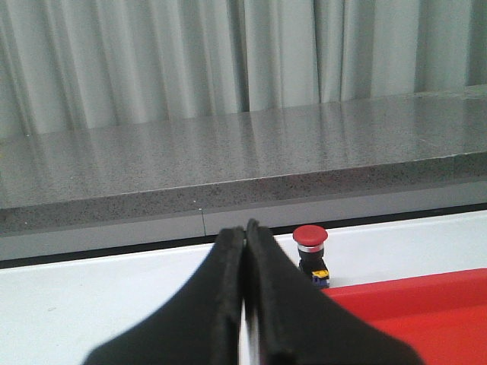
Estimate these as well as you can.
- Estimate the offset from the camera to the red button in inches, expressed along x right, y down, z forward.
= (2.8, 3.1, 16.5)
